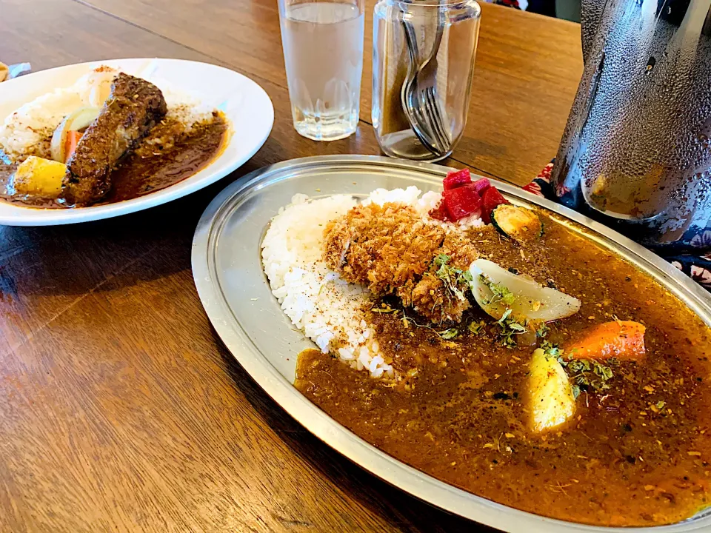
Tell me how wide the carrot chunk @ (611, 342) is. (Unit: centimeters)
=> 2.1
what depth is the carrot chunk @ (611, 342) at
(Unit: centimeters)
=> 36.9
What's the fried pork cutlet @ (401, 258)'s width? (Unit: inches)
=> 2.2
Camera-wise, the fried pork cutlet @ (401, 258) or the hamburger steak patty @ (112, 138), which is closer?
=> fried pork cutlet
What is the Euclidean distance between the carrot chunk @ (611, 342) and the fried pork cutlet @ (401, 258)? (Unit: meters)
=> 0.136
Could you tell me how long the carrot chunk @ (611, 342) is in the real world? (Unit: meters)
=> 0.046
